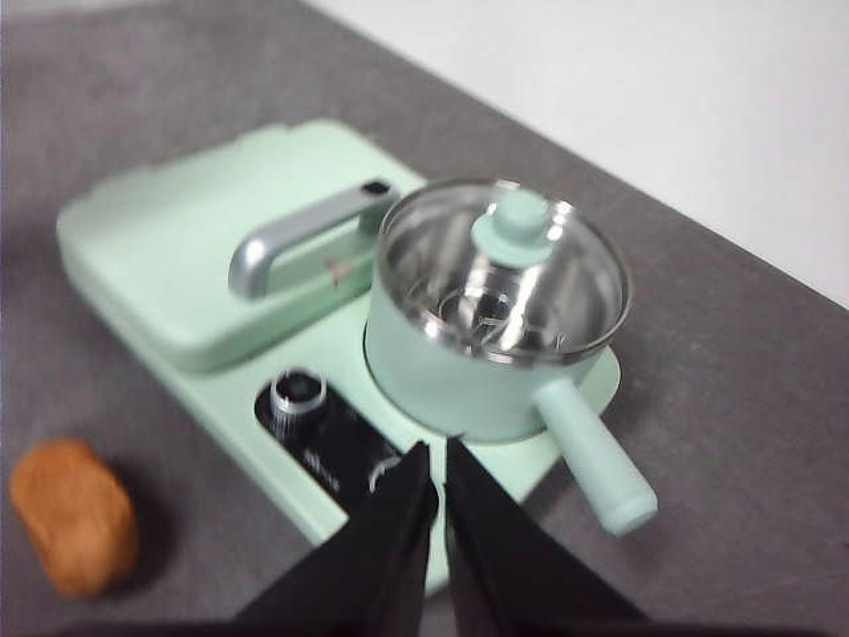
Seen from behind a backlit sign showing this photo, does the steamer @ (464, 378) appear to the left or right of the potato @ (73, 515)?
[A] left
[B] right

A

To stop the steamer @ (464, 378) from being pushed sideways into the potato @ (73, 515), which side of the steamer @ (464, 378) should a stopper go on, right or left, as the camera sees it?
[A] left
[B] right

A

